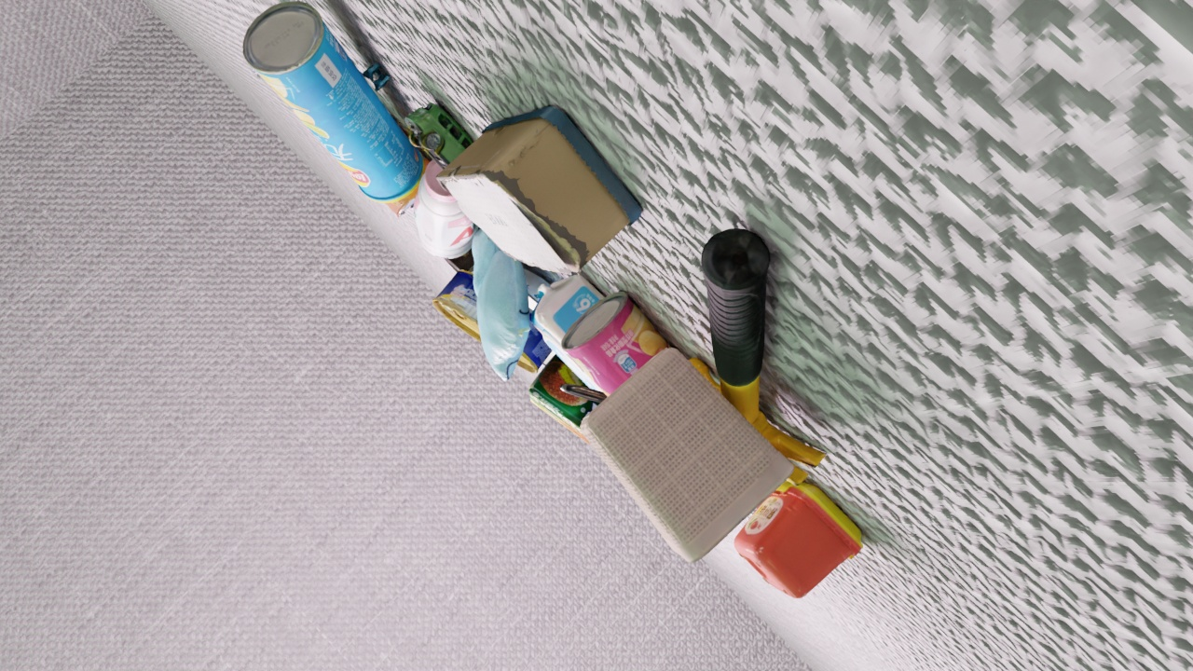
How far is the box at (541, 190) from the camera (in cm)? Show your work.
Opposite edges: (486, 128), (596, 254)
Real size ≈ 10.7 cm
Apparent size = sqrt((596 - 486)^2 + (254 - 128)^2) = 167 px
Focal length ≈ 860 px
Depth = focal length * real size / apparent size = 860 * 10.7 / 167 = 55.1 cm
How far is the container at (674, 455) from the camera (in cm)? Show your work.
Opposite edges: (620, 387), (745, 519)
Real size ≈ 12.1 cm
Apparent size = sqrt((745 - 620)^2 + (519 - 387)^2) = 182 px
Depth = focal length * real size / apparent size = 860 * 12.1 / 182 = 57.2 cm
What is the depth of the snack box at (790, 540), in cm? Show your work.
Opposite edges: (761, 576), (835, 503)
Real size ≈ 8.8 cm
Apparent size = sqrt((835 - 761)^2 + (576 - 503)^2) = 104 px
Depth = focal length * real size / apparent size = 860 * 8.8 / 104 = 72.8 cm
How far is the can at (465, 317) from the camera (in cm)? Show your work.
Opposite edges: (446, 285), (541, 365)
Real size ≈ 13.7 cm
Apparent size = sqrt((541 - 446)^2 + (365 - 285)^2) = 124 px
Depth = focal length * real size / apparent size = 860 * 13.7 / 124 = 95.0 cm
